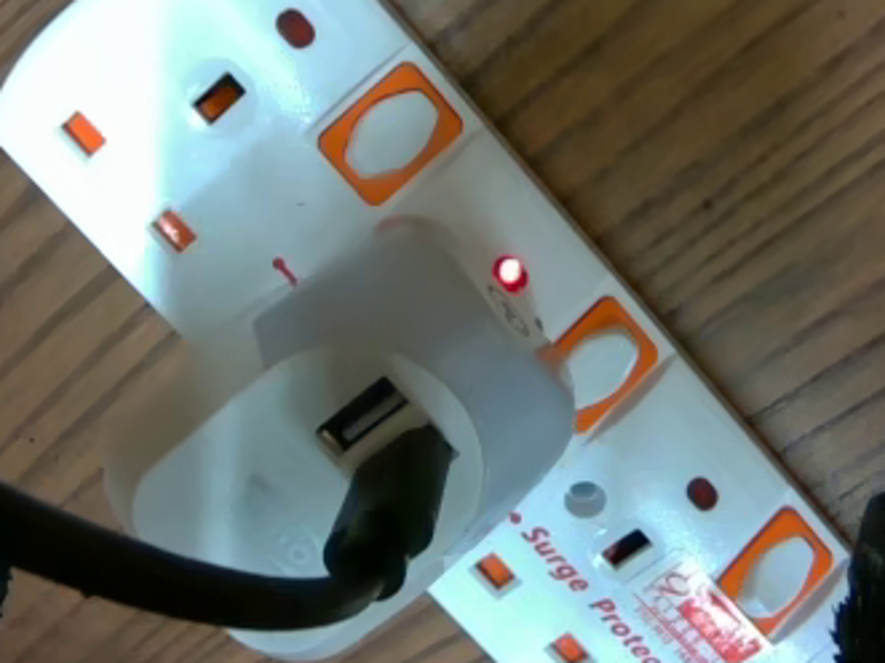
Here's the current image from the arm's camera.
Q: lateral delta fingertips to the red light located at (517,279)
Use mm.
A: right by 14 mm
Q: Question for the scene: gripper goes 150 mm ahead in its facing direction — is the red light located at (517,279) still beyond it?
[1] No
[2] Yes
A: 1
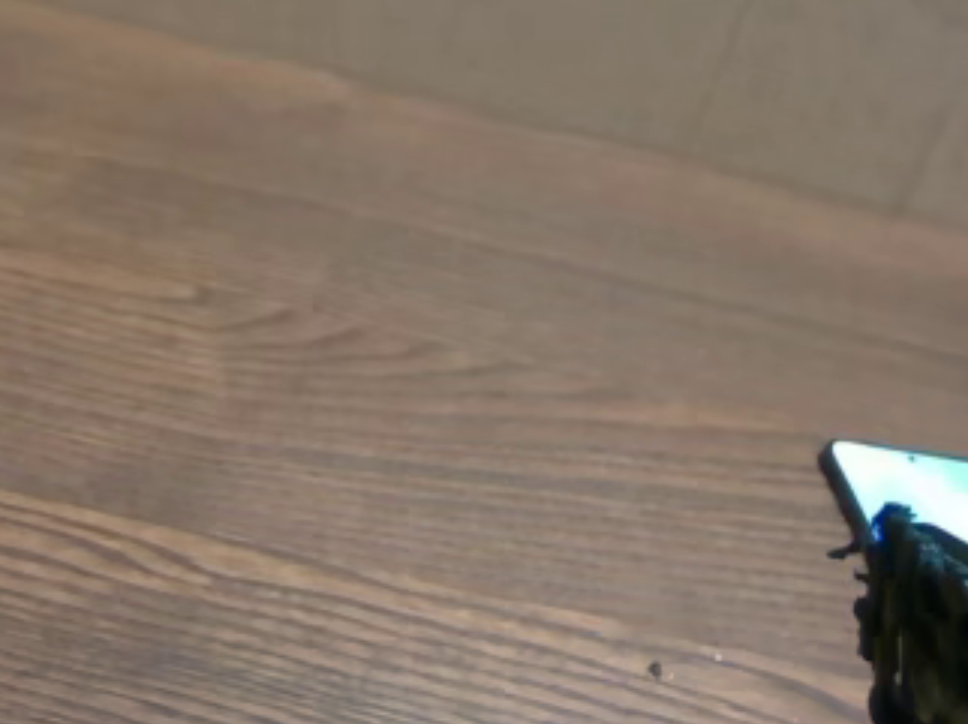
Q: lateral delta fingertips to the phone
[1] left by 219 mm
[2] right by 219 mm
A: 2
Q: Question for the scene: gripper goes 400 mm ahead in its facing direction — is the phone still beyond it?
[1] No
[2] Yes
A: 1
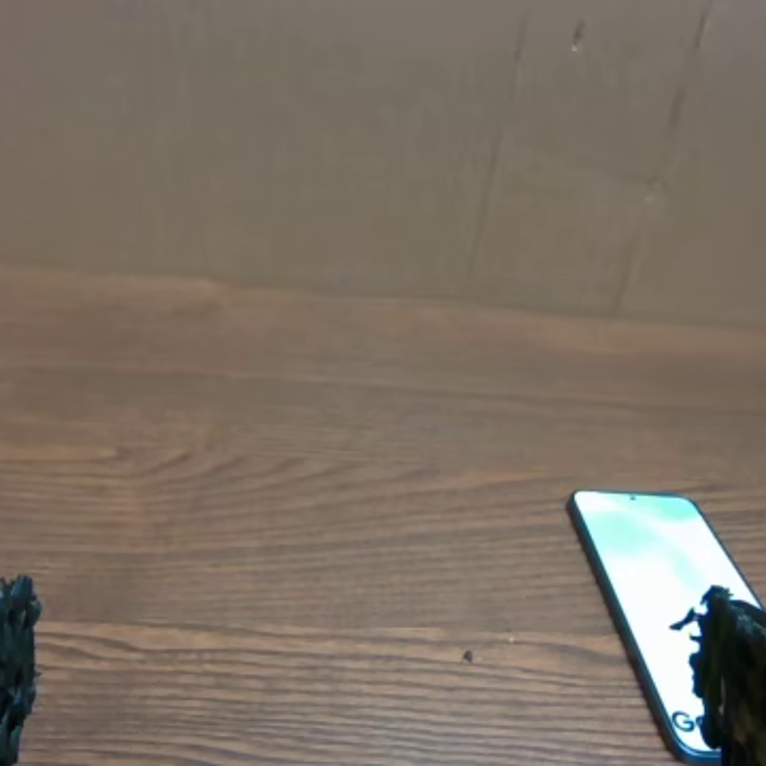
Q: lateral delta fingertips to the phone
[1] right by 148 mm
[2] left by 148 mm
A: 1
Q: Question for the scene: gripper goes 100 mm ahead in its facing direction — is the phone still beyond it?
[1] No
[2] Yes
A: 2
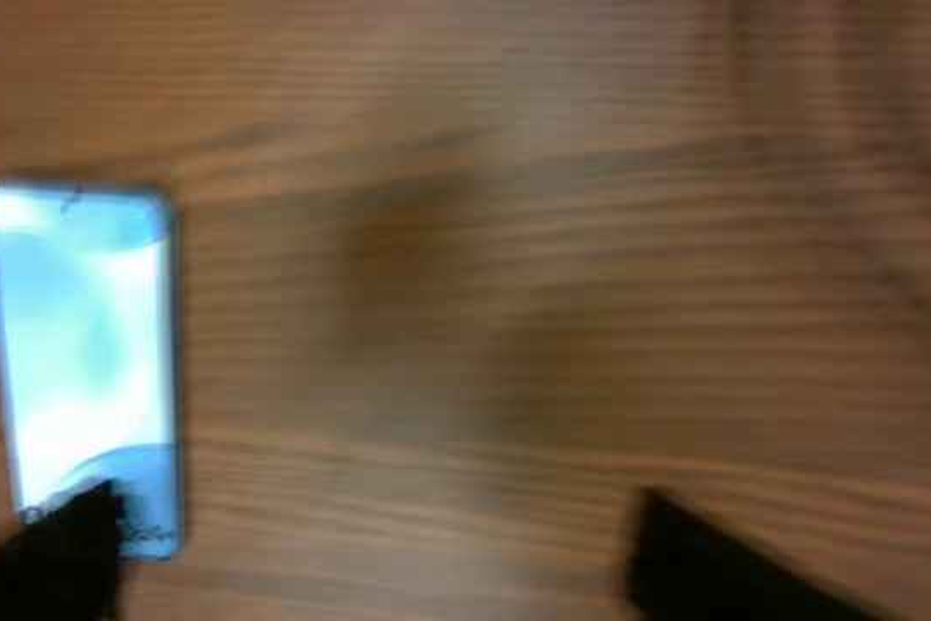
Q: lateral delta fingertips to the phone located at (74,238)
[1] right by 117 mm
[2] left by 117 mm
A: 2
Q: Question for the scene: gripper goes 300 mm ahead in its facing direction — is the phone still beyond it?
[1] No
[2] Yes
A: 1
